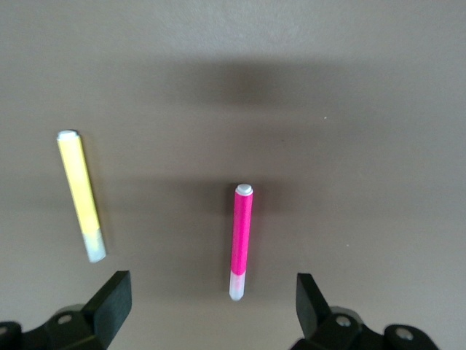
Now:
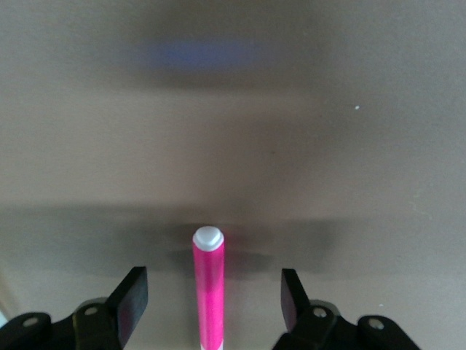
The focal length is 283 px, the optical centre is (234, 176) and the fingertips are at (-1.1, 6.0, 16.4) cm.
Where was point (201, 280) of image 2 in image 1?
[237, 216]
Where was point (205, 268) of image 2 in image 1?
[241, 208]
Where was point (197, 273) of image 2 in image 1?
[235, 212]
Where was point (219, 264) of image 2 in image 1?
[249, 206]
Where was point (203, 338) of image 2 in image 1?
[234, 263]
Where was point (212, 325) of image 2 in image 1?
[241, 251]
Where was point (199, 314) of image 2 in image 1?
[233, 244]
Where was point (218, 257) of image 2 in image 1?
[250, 202]
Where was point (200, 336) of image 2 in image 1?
[231, 262]
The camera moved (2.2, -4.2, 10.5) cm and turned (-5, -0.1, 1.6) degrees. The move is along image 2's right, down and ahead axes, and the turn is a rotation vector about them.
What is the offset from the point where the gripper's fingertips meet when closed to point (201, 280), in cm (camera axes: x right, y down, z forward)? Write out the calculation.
Match in image 1: (237, 216)
Lens distortion: small
Without the rotation = (237, 216) rotated by (5, 0.1, -1.6) degrees = (238, 191)
Shift in y = 191 - 280 = -89 px
Pixels from centre = 191 - 176 = 15 px
Depth = (focal length * move down - pixels from centre * move ahead) / shift = (283 * (-4.2) - 15 * 10.5) / (-89) = (-1188.6 - 157.5) / (-89) = -1346.1 / (-89) = 15.1 cm
Right of the camera = (x - centre x) * depth / focal length = (201 - 234) * 15.1 / 283 = -1.8 cm
Down from the camera = (y - centre y) * depth / focal length = (280 - 176) * 15.1 / 283 = 5.5 cm
From the fingertips = (right, down, depth) - fingertips = (-1.8, 5.5, 15.1) - (-1.1, 6.0, 16.4) = (-0.7, -0.5, -1.3) cm
Between the fingers? yes
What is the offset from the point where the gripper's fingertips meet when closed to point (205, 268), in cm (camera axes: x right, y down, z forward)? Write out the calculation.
Match in image 1: (241, 208)
Lens distortion: small
Without the rotation = (241, 208) rotated by (5, 0.1, -1.6) degrees = (242, 183)
Shift in y = 183 - 268 = -85 px
Pixels from centre = 183 - 176 = 7 px
Depth = (focal length * move down - pixels from centre * move ahead) / shift = (283 * (-4.2) - 7 * 10.5) / (-85) = (-1188.6 - 73.5) / (-85) = -1262.1 / (-85) = 14.8 cm
Right of the camera = (x - centre x) * depth / focal length = (205 - 234) * 14.8 / 283 = -1.5 cm
Down from the camera = (y - centre y) * depth / focal length = (268 - 176) * 14.8 / 283 = 4.8 cm
From the fingertips = (right, down, depth) - fingertips = (-1.5, 4.8, 14.8) - (-1.1, 6.0, 16.4) = (-0.4, -1.2, -1.6) cm
Between the fingers? maybe
